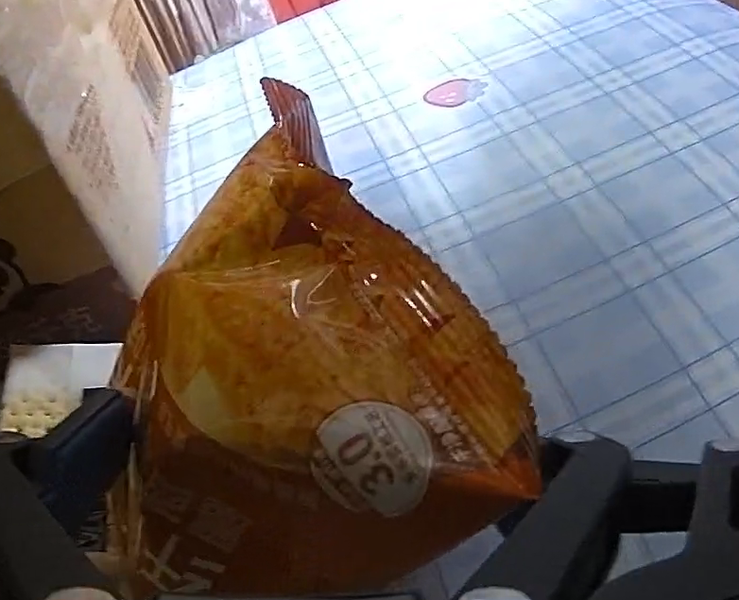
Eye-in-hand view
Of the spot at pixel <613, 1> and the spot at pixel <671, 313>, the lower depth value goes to the spot at pixel <671, 313>.
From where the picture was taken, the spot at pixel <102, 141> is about 10 in away.
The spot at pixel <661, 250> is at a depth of 9 in.
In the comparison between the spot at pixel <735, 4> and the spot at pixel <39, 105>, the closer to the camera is the spot at pixel <39, 105>.
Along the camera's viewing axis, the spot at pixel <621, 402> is 8 in out.
